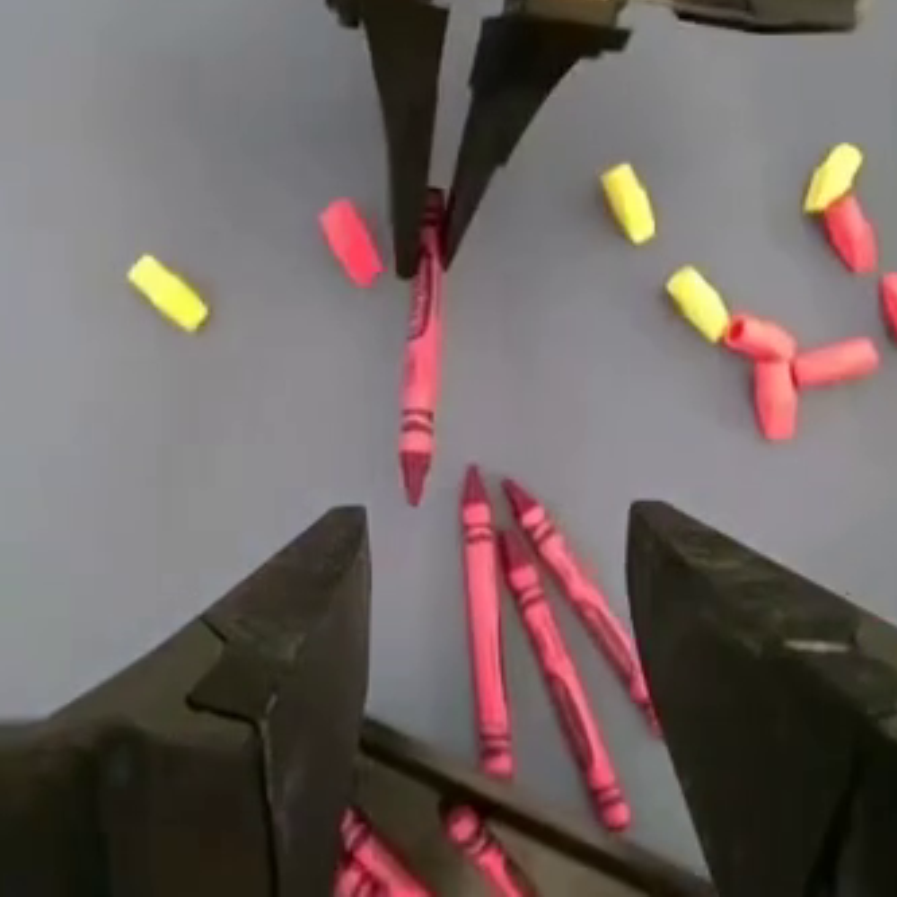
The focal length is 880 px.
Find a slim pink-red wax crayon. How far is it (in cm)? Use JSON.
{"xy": [580, 725], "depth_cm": 25.3}
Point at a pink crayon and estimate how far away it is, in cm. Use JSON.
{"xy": [478, 507], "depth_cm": 26.2}
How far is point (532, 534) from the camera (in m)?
0.263
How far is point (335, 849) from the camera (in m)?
0.087
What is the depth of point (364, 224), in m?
0.282
